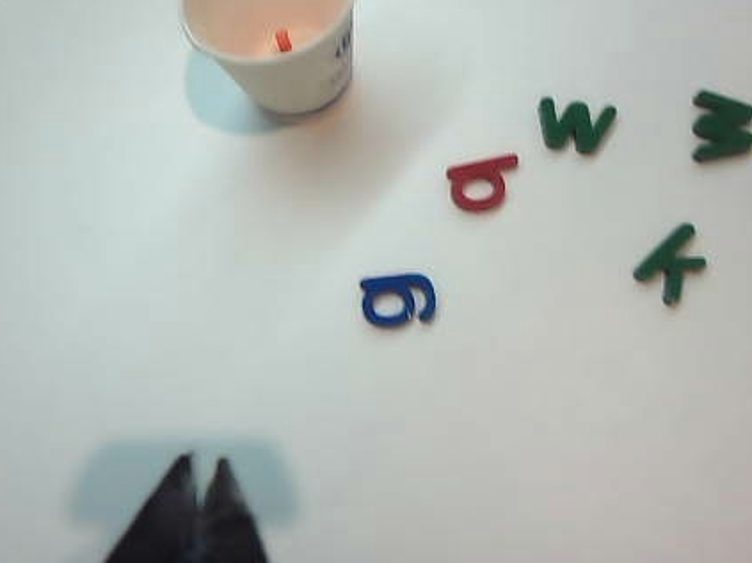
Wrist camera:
Query: how far till the fingertips are even with the paper cup
(in inches)
Result: 11.9 inches.
